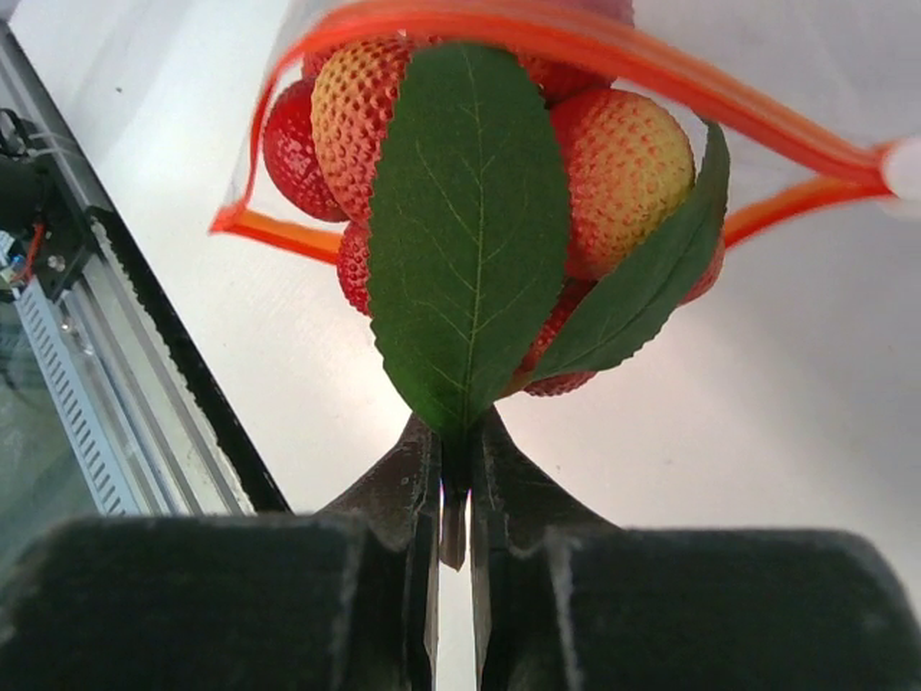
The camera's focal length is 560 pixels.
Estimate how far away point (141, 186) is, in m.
0.443
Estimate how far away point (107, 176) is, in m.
0.469
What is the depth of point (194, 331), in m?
0.391
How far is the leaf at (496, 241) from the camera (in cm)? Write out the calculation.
Physical size ≈ 3.8 cm
Edges: (371, 234), (565, 246)
Size in pixels = √((565 − 371)² + (246 − 234)²) = 194 px
Depth = focal length × physical size ÷ size in pixels = 560 × 3.8 ÷ 194 = 11.0 cm
